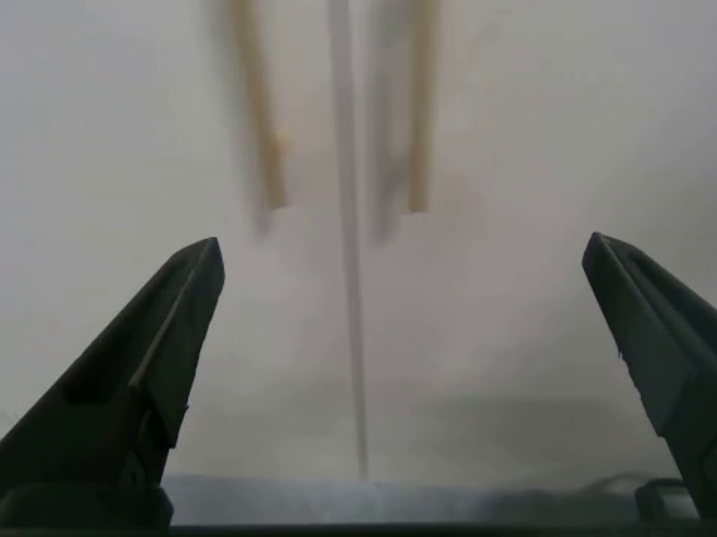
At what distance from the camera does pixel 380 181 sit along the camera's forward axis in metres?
0.286

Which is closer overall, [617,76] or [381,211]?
[617,76]

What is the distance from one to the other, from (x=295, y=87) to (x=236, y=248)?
12.5 cm

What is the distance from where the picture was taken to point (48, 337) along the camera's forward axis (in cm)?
41.6

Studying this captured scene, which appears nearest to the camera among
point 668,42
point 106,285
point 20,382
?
point 668,42

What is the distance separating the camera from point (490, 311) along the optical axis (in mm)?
369

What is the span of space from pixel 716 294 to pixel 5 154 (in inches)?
18.80

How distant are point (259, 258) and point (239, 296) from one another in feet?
0.152

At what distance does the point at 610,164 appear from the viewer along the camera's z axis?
0.891 feet

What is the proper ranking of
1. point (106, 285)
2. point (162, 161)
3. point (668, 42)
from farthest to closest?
point (106, 285) → point (162, 161) → point (668, 42)

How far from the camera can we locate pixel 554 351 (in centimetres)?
40.4

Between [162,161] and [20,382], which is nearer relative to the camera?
[162,161]

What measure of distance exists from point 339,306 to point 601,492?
50.6 cm

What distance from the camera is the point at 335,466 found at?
0.594 meters

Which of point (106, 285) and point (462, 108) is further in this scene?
point (106, 285)

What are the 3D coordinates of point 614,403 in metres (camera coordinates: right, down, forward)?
(0.249, 0.131, 0.463)

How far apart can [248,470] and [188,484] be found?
108 mm

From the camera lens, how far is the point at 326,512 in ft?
2.356

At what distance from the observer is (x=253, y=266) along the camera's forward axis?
1.128 ft

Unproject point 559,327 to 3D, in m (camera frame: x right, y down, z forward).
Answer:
(0.159, 0.046, 0.380)

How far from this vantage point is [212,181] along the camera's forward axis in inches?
11.50

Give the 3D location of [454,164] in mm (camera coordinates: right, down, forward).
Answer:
(55, -59, 276)

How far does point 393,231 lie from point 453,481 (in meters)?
0.437
